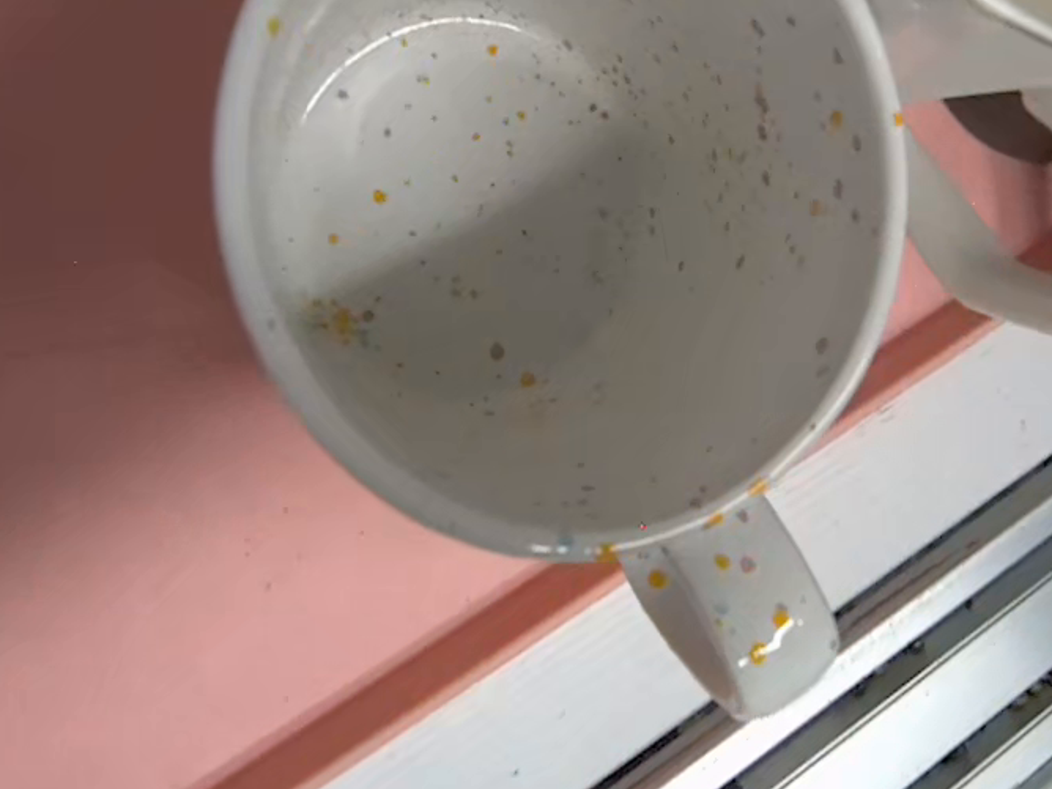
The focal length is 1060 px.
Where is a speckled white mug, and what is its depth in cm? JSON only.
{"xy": [559, 106], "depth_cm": 22.4}
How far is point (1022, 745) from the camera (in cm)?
27.7
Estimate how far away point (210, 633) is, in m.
0.20
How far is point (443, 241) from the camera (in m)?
0.21
